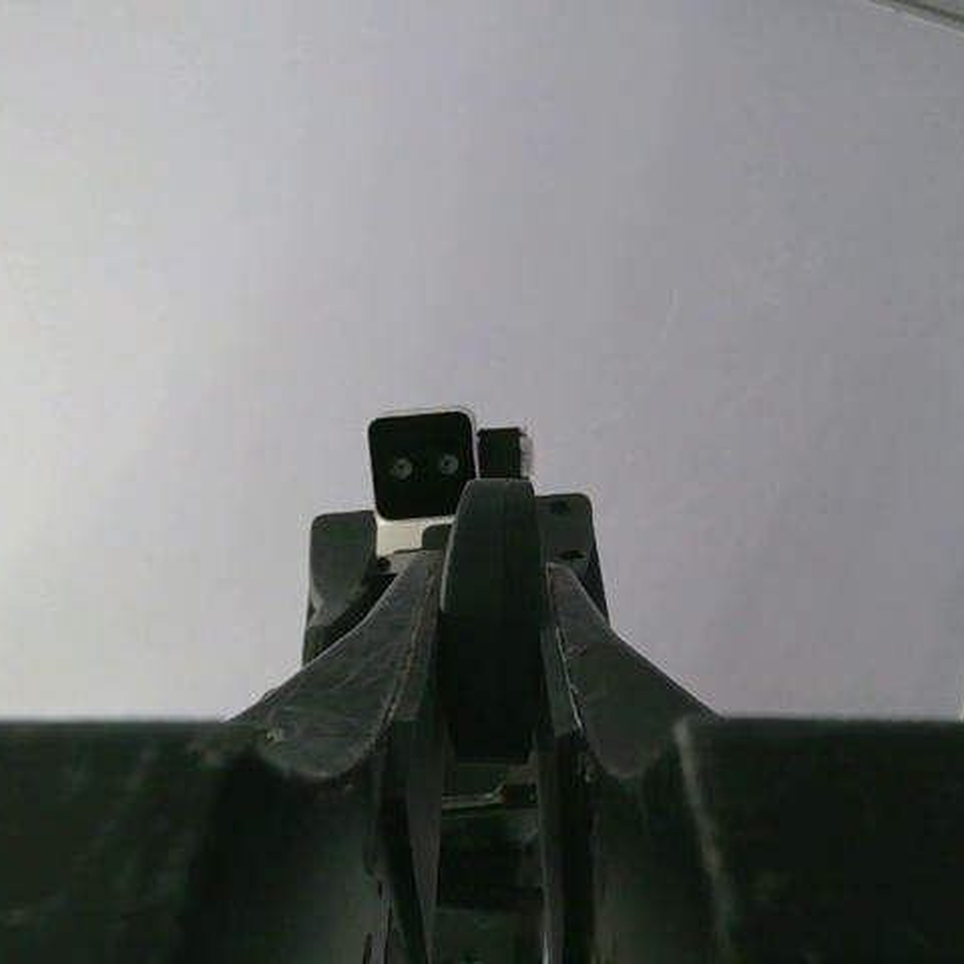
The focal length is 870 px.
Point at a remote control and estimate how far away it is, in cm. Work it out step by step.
Pixel: (489, 513)
Opposite edges: (483, 762), (499, 478)
Span in the image = sqrt((499 - 483)^2 + (762 - 478)^2) = 284 px
Physical span: about 4.2 cm
Depth = focal length * physical span / span in the image = 870 * 4.2 / 284 = 12.9 cm
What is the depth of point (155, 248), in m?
0.718
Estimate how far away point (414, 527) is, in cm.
32.9
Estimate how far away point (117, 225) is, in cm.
71.8
